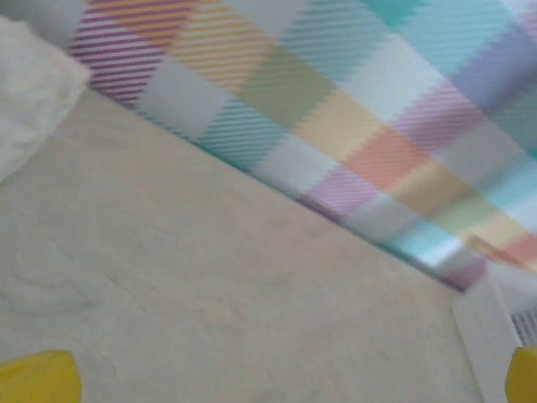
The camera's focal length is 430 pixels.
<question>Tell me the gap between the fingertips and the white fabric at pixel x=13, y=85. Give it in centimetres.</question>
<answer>40.3 cm</answer>
